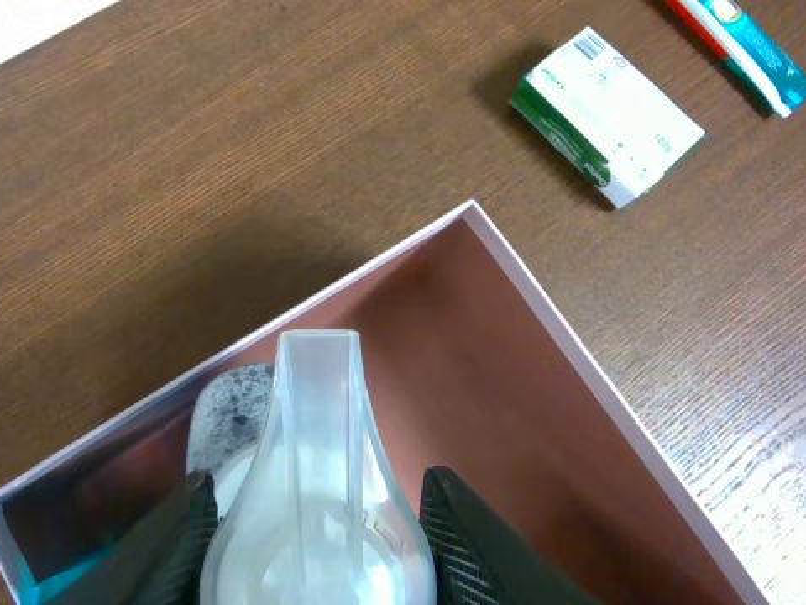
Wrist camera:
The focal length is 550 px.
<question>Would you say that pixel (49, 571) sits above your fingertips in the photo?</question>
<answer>No.</answer>
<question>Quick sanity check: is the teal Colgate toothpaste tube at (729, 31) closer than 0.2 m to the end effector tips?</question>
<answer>No.</answer>
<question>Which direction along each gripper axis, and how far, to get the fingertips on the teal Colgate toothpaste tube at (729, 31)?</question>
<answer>Right 0.235 m; up 0.076 m; forward 0.281 m.</answer>
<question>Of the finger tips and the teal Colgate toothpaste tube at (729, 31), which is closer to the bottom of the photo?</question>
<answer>The finger tips.</answer>
